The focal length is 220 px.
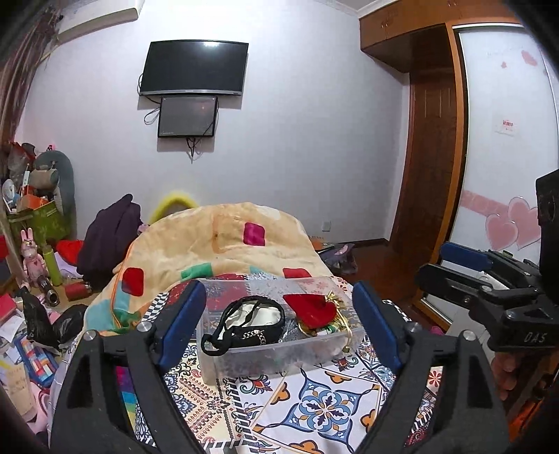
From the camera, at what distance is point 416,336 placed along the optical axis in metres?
0.067

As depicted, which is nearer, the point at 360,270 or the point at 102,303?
the point at 102,303

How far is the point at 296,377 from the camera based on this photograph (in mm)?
256

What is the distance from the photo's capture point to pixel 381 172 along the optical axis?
6.567 ft

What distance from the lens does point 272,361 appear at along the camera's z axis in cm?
24.4

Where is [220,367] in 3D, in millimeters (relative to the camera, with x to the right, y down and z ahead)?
(-74, 178, 219)

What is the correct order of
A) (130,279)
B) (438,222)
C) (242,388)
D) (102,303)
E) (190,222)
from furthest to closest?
1. (438,222)
2. (190,222)
3. (130,279)
4. (102,303)
5. (242,388)

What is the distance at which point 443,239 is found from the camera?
103.5 centimetres

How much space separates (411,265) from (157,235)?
2.187 meters

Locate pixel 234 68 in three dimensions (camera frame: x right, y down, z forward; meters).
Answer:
(-0.313, -1.085, 1.166)

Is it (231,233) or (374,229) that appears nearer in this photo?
(231,233)

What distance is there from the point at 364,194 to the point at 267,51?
1.594 meters

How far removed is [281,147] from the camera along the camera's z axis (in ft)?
5.158

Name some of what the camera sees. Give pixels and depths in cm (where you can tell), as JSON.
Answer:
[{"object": "red pouch", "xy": [309, 309], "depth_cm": 28.9}, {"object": "folded quilt", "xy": [231, 241], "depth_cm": 75.1}, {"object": "patterned sheet", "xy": [325, 402], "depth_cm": 21.4}, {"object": "black-trimmed pouch", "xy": [252, 320], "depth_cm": 28.5}, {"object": "smaller screen", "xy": [187, 117], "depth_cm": 119.2}, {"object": "clear bin", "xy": [280, 356]}]

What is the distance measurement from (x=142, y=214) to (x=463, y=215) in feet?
7.121

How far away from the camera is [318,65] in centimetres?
141.3

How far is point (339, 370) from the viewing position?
0.272 metres

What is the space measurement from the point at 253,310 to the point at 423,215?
6.864ft
